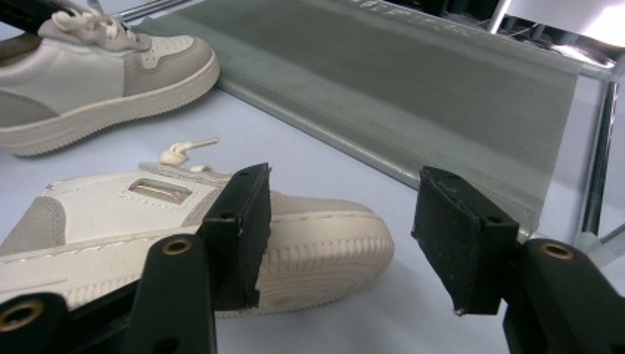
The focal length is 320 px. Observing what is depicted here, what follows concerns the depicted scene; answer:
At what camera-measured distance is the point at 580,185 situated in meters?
0.229

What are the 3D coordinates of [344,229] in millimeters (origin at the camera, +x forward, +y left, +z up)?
(131, -13, -21)

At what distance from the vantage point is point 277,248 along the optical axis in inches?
4.08

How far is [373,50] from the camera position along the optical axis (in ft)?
1.126

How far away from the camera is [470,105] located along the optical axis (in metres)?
0.284

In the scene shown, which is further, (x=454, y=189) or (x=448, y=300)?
(x=448, y=300)

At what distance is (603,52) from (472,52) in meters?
1.742

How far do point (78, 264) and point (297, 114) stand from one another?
19.5 cm

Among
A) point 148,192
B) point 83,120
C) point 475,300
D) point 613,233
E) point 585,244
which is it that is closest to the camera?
point 475,300

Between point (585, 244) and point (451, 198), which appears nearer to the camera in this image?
point (451, 198)

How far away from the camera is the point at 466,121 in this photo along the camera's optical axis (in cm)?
26.8

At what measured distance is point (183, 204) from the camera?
4.05 inches

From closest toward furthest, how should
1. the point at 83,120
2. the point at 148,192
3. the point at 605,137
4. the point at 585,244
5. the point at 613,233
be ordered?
1. the point at 148,192
2. the point at 613,233
3. the point at 585,244
4. the point at 83,120
5. the point at 605,137

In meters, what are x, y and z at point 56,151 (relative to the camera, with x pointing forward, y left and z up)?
(0.225, 0.181, 0.018)

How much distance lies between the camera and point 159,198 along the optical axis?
105 mm

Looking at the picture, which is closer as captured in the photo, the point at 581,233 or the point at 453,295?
the point at 453,295

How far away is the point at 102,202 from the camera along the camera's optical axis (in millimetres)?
101

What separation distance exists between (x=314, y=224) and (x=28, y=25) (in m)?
0.231

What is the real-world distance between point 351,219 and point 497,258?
2.31 inches

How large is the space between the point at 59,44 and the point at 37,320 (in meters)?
0.208

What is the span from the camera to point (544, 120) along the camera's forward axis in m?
0.275

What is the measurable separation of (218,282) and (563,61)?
43.0 cm

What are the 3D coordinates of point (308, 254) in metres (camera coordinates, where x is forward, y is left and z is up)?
(0.109, 0.001, -0.026)
